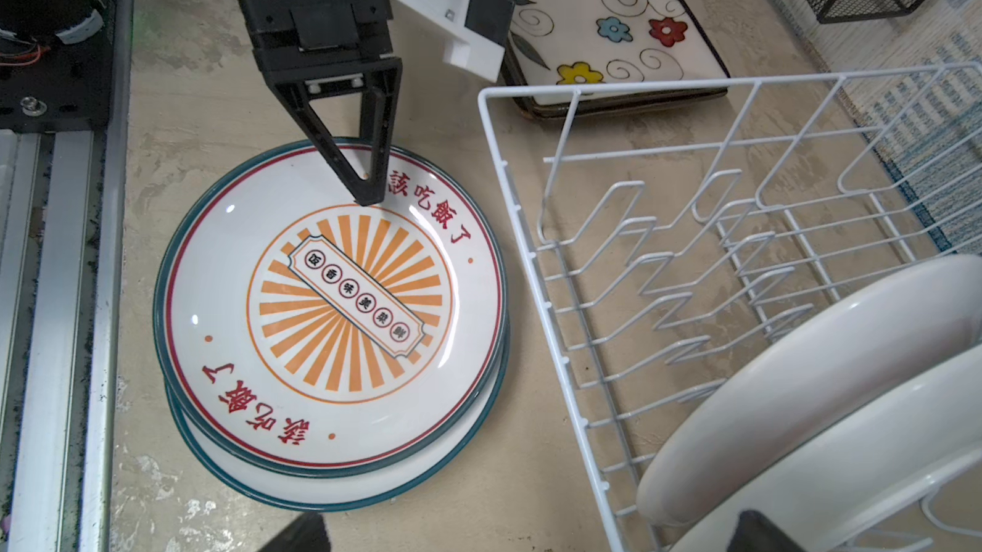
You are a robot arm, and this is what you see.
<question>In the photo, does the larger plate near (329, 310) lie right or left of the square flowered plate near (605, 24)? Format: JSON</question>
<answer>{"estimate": "left"}</answer>
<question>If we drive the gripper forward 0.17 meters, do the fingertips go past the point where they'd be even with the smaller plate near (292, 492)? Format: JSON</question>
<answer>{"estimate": true}</answer>
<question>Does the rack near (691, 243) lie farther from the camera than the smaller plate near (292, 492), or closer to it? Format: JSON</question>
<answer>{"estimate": "farther"}</answer>
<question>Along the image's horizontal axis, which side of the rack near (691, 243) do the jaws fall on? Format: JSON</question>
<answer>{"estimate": "left"}</answer>
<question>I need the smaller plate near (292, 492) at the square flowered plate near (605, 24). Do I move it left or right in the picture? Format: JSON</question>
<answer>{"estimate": "right"}</answer>
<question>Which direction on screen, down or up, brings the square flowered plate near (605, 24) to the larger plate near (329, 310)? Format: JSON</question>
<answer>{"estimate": "down"}</answer>
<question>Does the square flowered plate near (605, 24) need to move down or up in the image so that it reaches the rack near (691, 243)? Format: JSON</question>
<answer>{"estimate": "down"}</answer>
